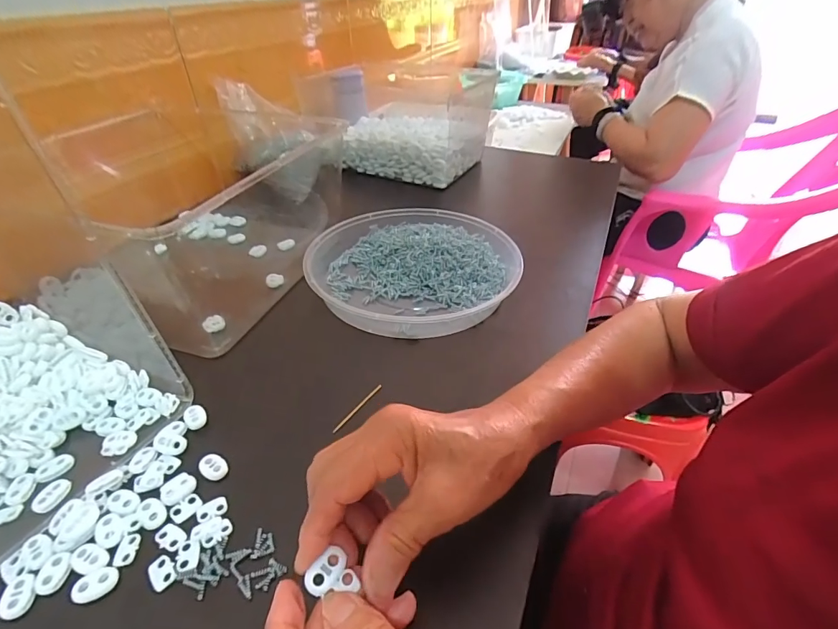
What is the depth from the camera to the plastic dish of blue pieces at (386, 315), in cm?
48.0
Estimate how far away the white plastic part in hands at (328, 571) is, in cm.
21.0
